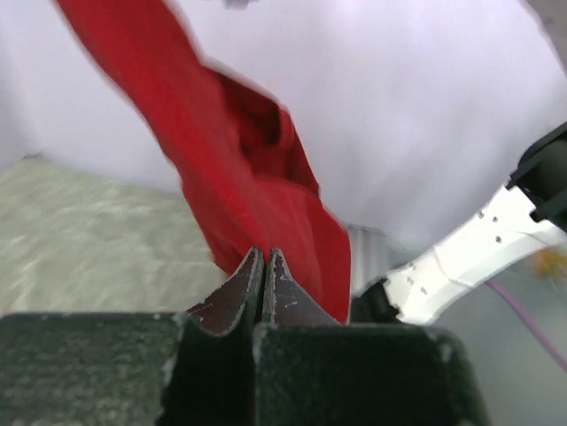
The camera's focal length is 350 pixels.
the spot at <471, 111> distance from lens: 56.0 cm
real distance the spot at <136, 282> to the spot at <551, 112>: 71.9 cm
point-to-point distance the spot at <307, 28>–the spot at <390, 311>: 42.3 cm
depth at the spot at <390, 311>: 43.7 cm
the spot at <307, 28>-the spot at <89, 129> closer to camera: the spot at <307, 28>
